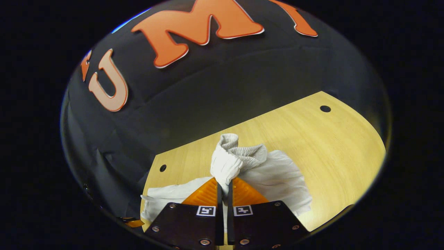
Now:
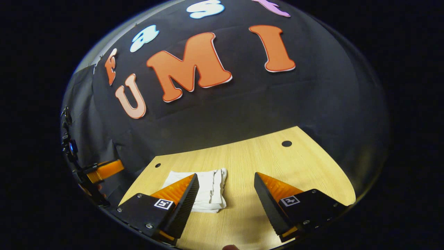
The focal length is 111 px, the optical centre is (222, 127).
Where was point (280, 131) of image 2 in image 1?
[308, 97]
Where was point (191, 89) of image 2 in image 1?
[205, 42]
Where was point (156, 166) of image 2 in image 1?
[161, 169]
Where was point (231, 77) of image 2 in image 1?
[262, 29]
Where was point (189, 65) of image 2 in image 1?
[202, 15]
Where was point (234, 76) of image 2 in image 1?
[265, 29]
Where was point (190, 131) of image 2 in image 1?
[203, 108]
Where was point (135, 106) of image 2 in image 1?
[113, 92]
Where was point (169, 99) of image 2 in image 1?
[164, 63]
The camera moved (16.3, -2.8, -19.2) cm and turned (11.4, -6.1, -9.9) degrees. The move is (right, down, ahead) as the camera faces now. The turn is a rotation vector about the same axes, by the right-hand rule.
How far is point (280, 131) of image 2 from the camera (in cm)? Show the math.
Same point in image 1: (308, 97)
Lens distortion: too large to triangulate
Depth by eye ≈ 57.6 cm
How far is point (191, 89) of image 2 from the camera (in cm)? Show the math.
Same point in image 1: (205, 42)
Lens distortion: too large to triangulate
Depth by eye ≈ 47.2 cm
